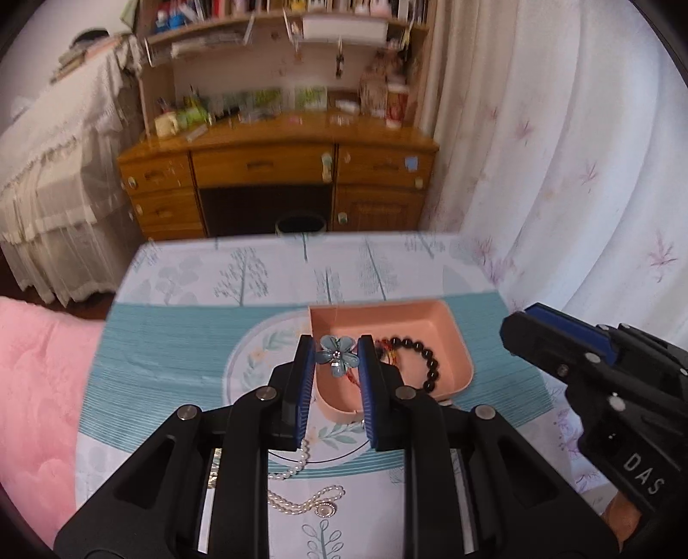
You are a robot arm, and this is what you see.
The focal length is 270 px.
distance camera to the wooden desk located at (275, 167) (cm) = 80.7
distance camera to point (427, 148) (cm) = 78.9
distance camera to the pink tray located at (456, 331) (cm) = 29.5
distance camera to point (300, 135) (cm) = 74.3
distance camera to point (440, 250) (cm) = 48.4
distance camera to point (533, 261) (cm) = 43.9
